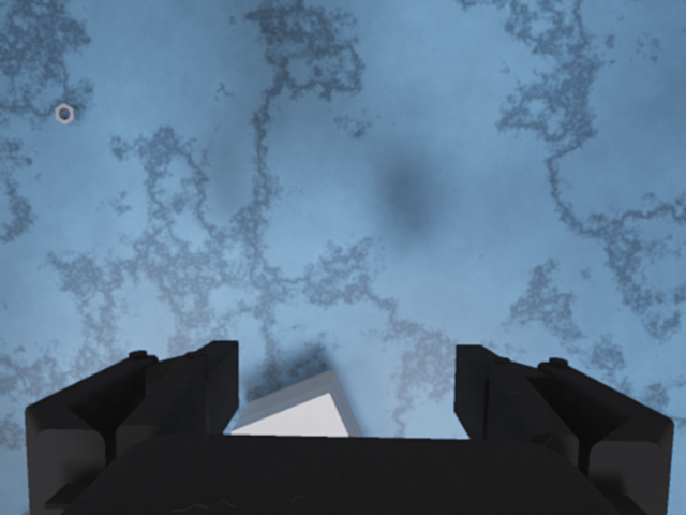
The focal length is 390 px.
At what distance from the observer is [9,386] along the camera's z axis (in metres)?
0.230

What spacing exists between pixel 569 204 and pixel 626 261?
4.4cm

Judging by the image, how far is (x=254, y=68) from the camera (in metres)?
0.205

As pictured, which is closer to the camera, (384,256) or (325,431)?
(325,431)

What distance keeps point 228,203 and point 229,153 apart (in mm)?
27

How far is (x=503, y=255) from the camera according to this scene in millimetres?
209

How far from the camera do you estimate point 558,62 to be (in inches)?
7.79

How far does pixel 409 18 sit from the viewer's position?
0.652ft

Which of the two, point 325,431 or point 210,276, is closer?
point 325,431

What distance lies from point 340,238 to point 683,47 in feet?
0.652

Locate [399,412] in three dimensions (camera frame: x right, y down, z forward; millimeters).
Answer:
(32, 89, 221)

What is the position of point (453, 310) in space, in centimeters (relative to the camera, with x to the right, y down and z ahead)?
(6.1, 2.9, 21.4)

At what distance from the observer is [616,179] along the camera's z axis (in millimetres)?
203

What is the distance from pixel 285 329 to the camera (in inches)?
8.62

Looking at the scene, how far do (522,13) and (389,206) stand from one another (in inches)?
4.63

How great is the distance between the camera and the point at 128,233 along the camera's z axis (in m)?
0.217

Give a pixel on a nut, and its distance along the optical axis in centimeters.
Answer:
(62, 113), 20.9 centimeters
